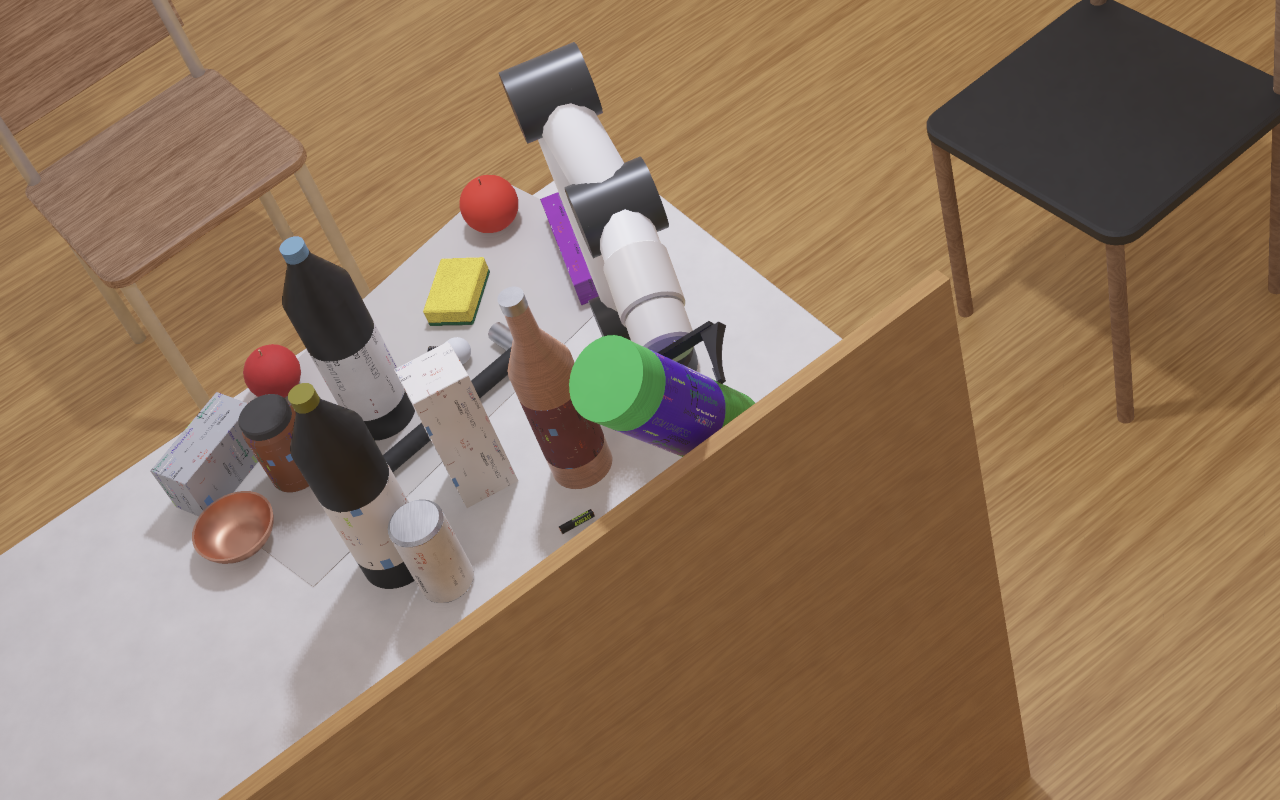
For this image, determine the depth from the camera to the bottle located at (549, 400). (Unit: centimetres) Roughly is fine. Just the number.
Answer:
206
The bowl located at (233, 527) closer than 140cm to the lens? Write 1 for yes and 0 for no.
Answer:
0
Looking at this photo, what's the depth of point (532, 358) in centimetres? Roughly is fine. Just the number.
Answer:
203
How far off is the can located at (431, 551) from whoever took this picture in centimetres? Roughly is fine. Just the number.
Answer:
204
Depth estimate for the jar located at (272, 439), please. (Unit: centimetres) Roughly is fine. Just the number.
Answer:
221
